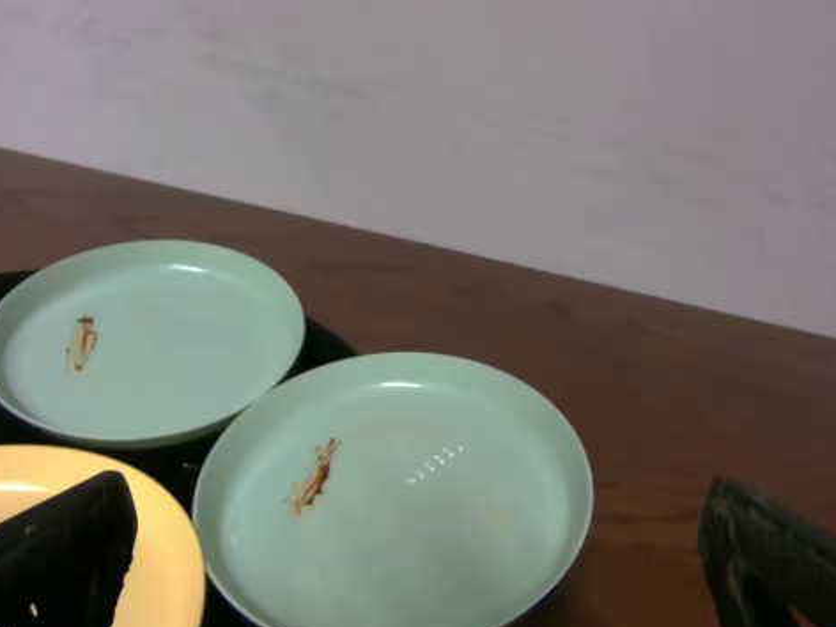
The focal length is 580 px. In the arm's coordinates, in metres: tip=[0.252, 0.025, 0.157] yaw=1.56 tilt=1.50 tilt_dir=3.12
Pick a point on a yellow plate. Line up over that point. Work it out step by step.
Yellow plate: pixel (22, 484)
Where the gripper would land: below the image
Gap right in the image ≈ -0.156 m
Gap up in the image ≈ 0.120 m
Image right, in the arm's axes = (cos(yaw), sin(yaw)) = (cos(1.56), sin(1.56)) = (0.011, 1.000)
Image up, in the arm's axes = (-sin(yaw), cos(yaw)) = (-1.000, 0.011)
Move = gap right * image right + gap up * image up = -0.156 * (0.011, 1.000) + 0.120 * (-1.000, 0.011) = (-0.122, -0.155) m
New position = tip + move = (0.252, 0.025) + (-0.122, -0.155) = (0.130, -0.130) m
Length of the move = sqrt((-0.122)^2 + (-0.155)^2) = 0.197 m
Lined up before the move (within 0.02 m)? 0.197 >= 0.02, so no
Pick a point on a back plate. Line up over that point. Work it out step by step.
Back plate: pixel (142, 340)
Where the gripper would land: below the image
Gap right in the image ≈ -0.152 m
Gap up in the image ≈ 0.242 m
Image right, in the arm's axes = (cos(yaw), sin(yaw)) = (cos(1.56), sin(1.56)) = (0.011, 1.000)
Image up, in the arm's axes = (-sin(yaw), cos(yaw)) = (-1.000, 0.011)
Move = gap right * image right + gap up * image up = -0.152 * (0.011, 1.000) + 0.242 * (-1.000, 0.011) = (-0.244, -0.149) m
New position = tip + move = (0.252, 0.025) + (-0.244, -0.149) = (0.008, -0.124) m
Length of the move = sqrt((-0.244)^2 + (-0.149)^2) = 0.286 m
Lined up before the move (within 0.02 m)? 0.286 >= 0.02, so no
